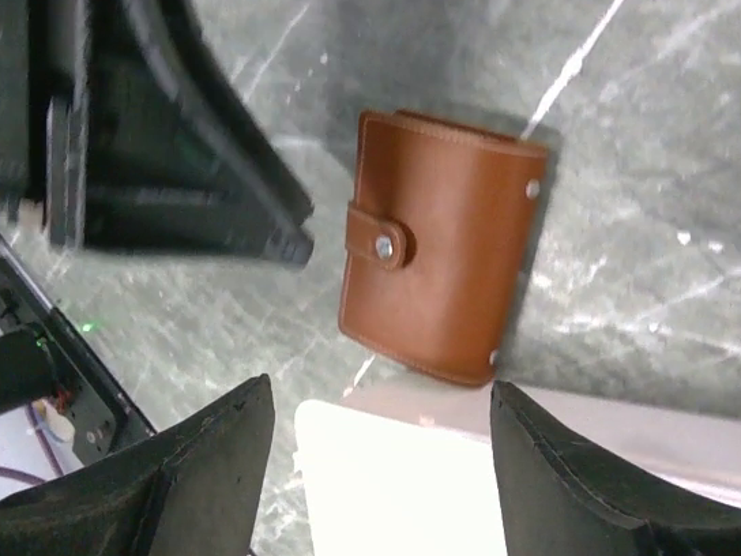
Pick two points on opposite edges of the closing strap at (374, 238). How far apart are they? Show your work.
Actual span ~ 2.0 cm
Opposite edges: (366, 260), (383, 218)
Span in pixels = sqrt((383 - 366)**2 + (260 - 218)**2) = 45 px
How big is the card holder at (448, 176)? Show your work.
Actual span ~ 10.4 cm
Opposite edges: (397, 360), (458, 123)
Span in pixels = sqrt((458 - 397)**2 + (360 - 123)**2) = 245 px
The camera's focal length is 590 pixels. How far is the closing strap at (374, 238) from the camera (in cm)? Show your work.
Distance = focal length * actual span / span in pixels = 590 * 2.0 / 45 = 26.2 cm
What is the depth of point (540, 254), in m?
0.239
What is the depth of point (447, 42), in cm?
23.5
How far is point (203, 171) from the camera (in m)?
0.197
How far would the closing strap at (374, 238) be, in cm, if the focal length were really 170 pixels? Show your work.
Distance = focal length * actual span / span in pixels = 170 * 2.0 / 45 = 7.6 cm
